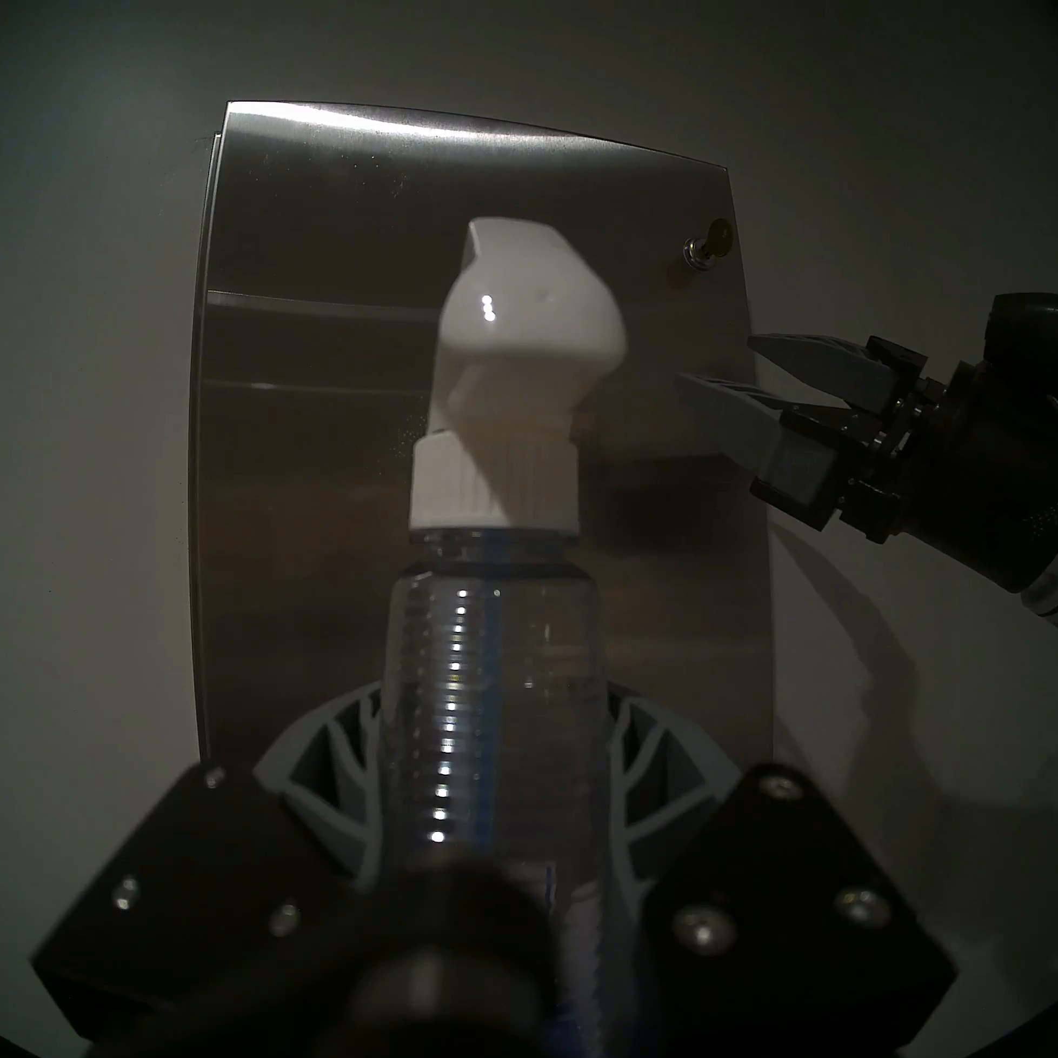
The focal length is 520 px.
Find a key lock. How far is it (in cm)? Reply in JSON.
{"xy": [705, 251], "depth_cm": 28.9}
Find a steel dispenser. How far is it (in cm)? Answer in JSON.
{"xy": [305, 373], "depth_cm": 24.1}
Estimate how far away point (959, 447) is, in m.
0.172
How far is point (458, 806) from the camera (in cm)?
8.6
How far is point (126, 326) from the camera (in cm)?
26.6
